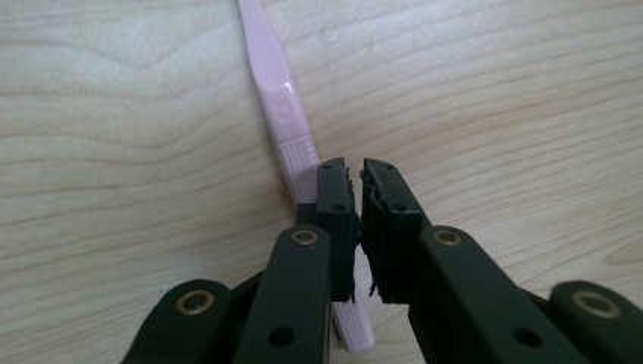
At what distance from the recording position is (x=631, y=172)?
142 millimetres

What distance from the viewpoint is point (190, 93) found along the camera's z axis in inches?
4.04

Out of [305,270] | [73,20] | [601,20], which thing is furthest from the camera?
[601,20]

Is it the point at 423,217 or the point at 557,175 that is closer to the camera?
the point at 423,217

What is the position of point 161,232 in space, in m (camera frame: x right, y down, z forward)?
(-0.053, 0.017, 0.107)

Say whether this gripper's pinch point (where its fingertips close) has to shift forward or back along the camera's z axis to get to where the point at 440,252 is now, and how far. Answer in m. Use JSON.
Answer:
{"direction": "back", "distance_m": 0.044}

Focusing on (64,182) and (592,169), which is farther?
(592,169)

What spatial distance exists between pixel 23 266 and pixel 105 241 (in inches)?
0.95

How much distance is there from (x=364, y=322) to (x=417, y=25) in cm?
10.2

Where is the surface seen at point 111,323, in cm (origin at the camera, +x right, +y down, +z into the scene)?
(-7.0, 4.7, 10.9)

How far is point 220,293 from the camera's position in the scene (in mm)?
61

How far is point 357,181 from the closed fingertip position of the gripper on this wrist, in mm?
5

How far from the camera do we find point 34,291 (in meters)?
0.103

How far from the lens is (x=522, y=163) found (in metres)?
0.130

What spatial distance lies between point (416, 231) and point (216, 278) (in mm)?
72

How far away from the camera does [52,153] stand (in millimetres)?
98

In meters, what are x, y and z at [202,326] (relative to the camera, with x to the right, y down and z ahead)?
(-0.020, 0.024, 0.054)

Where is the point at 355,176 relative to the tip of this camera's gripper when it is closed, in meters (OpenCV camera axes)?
(0.002, -0.004, 0.005)

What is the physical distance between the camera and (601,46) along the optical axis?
129mm

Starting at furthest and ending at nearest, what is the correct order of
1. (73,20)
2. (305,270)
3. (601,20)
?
(601,20), (73,20), (305,270)

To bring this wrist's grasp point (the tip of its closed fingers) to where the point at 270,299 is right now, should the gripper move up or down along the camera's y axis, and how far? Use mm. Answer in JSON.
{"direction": "down", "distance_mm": 18}

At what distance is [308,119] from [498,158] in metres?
0.076

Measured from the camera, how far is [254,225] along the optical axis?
11.3cm

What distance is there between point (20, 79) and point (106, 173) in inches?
1.33

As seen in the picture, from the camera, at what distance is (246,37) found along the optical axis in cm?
10.3

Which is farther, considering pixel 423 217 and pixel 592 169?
pixel 592 169
